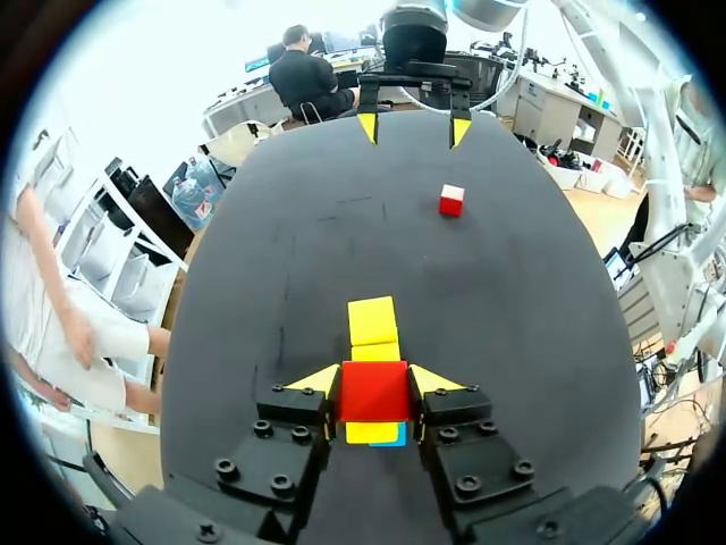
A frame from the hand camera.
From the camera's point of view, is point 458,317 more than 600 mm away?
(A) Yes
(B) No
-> (B) No
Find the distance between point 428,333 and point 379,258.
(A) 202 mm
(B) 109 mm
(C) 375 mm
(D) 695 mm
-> (B) 109 mm
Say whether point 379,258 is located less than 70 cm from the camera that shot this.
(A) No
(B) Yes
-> (B) Yes
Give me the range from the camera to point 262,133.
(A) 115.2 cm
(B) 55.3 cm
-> (A) 115.2 cm
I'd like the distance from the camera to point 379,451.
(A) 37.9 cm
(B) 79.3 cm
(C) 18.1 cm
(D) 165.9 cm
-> (C) 18.1 cm
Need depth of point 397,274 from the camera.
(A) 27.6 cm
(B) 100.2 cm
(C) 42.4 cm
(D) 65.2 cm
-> (A) 27.6 cm
